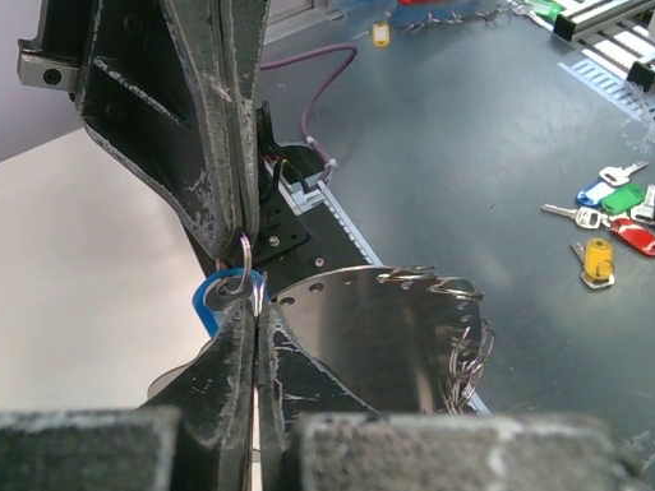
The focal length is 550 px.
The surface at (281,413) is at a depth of 8 centimetres.
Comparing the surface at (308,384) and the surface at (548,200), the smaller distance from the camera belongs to the surface at (308,384).
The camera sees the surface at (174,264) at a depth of 58 centimetres.
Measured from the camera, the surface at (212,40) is 15 centimetres away.
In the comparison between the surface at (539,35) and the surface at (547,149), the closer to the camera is the surface at (547,149).
